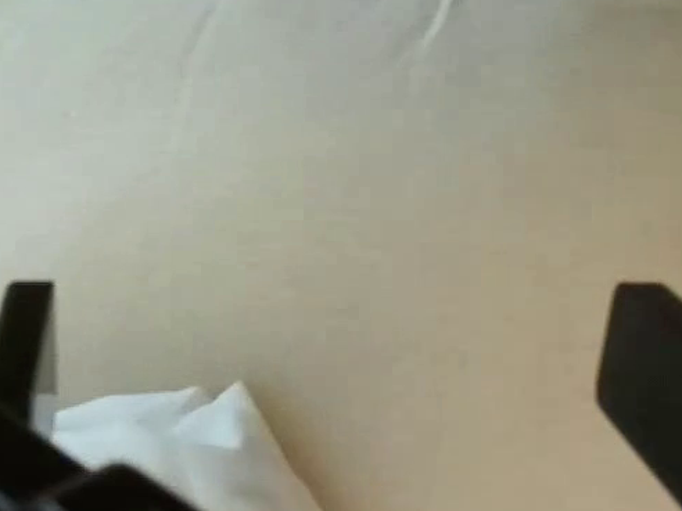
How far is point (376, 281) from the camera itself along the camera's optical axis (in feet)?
0.755

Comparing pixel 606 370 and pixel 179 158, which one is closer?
pixel 606 370

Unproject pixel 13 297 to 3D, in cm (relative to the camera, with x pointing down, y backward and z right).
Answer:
(0.6, -14.3, -4.7)

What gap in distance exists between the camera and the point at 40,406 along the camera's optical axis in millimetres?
128

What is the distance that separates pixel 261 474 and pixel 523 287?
67 millimetres

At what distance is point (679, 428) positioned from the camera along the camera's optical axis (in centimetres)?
15.1

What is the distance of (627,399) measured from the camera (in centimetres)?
16.6

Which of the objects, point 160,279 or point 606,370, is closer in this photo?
point 606,370

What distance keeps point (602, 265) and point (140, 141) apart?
107 millimetres

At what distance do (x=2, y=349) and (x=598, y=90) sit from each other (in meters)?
0.142

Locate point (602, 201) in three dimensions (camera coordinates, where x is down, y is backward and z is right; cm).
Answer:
(-1.1, -22.4, 5.2)

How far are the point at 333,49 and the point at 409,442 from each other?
8.9 cm

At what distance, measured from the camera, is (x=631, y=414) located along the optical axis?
0.543ft

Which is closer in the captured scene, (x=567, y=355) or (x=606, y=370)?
(x=606, y=370)

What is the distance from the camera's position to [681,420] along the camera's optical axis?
15.1 cm

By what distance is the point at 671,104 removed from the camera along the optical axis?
8.73 inches

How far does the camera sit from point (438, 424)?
0.229 meters

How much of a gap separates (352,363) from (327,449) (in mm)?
21

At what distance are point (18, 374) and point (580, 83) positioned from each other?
0.466ft

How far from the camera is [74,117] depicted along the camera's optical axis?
25.2 cm

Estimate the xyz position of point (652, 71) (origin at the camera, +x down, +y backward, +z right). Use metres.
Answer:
(-0.038, -0.221, 0.061)
